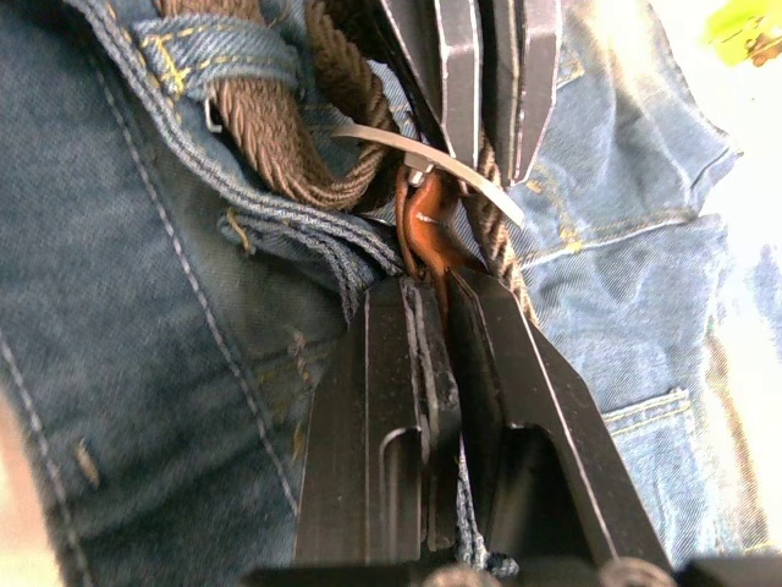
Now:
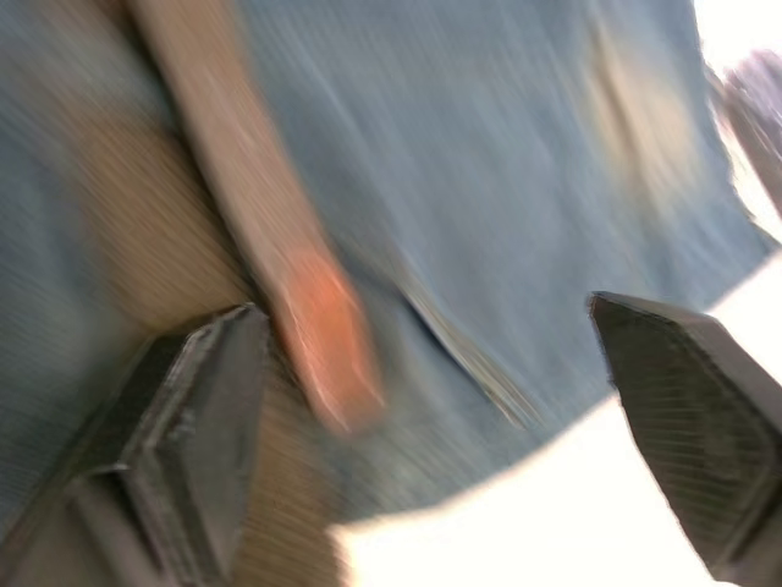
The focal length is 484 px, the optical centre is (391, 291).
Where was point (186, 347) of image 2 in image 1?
on the gripper
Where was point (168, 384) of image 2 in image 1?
on the gripper
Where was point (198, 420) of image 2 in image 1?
on the gripper
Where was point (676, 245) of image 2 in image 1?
out of view
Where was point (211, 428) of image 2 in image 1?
on the gripper
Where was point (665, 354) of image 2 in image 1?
on the gripper
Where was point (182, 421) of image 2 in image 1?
on the gripper
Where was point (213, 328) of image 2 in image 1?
on the gripper
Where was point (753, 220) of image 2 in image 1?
out of view
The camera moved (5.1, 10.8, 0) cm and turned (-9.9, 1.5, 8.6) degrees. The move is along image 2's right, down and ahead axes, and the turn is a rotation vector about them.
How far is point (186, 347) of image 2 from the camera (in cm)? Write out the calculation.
Match in image 1: it moves with the camera, so can't triangulate
Depth by eye ≈ 7.0 cm
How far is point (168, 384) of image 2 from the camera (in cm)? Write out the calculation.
Match in image 1: it moves with the camera, so can't triangulate
Depth by eye ≈ 6.3 cm
